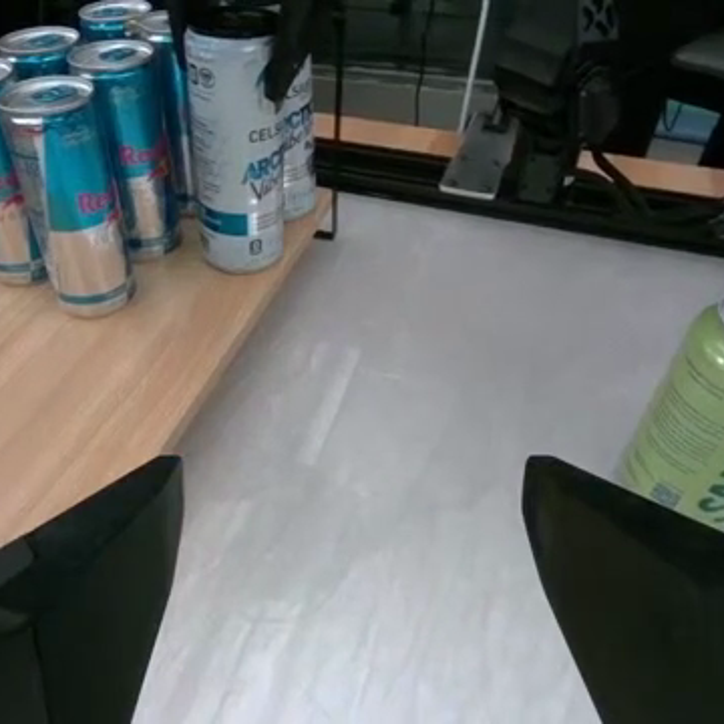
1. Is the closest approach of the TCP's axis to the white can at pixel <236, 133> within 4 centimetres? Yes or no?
no
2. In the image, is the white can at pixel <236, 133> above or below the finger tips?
above
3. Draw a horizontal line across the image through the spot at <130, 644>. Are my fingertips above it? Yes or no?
yes
